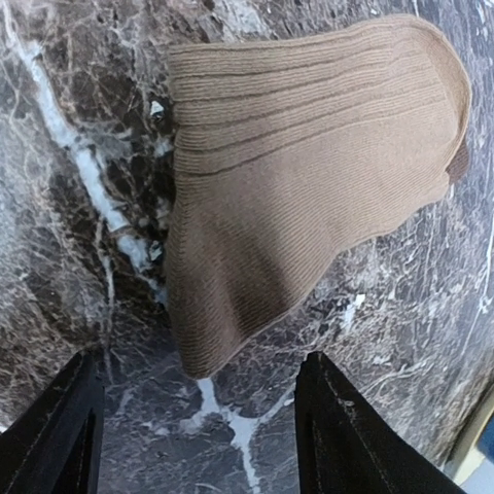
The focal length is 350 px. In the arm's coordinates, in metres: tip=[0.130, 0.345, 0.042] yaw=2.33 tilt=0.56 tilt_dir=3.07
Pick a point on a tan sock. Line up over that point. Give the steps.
Tan sock: at (316, 139)
Where the gripper would land: (177, 345)
Gap right in the picture ~ 0.047 m
Gap up in the picture ~ 0.056 m
Picture right, in the arm's axes = (cos(yaw), sin(yaw)) = (cos(2.33), sin(2.33)) = (-0.688, 0.725)
Picture up, in the arm's axes = (-sin(yaw), cos(yaw)) = (-0.725, -0.688)
Move = gap right * picture right + gap up * picture up = 0.047 * (-0.688, 0.725) + 0.056 * (-0.725, -0.688) = (-0.073, -0.004) m
Target = tip + move = (0.130, 0.345) + (-0.073, -0.004) = (0.057, 0.341) m
Length of the move = sqrt((-0.073)**2 + (-0.004)**2) = 0.073 m
Lined up already (within 0.02 m)? 0.073 >= 0.02, so no
